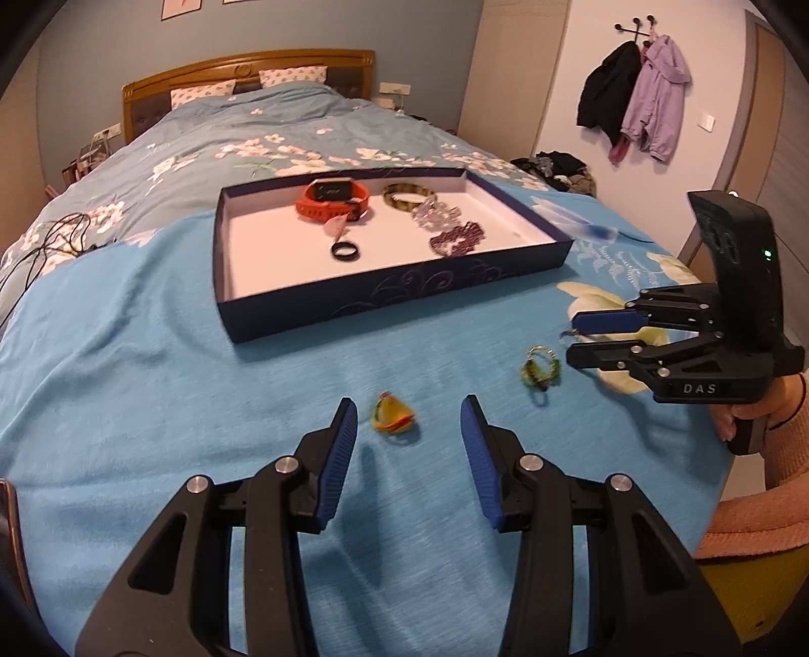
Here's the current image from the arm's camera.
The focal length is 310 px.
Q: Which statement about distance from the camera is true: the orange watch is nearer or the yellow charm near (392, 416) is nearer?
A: The yellow charm is nearer
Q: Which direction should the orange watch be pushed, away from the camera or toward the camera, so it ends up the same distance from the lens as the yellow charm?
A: Toward the camera
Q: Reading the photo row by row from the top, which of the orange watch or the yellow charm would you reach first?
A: The orange watch
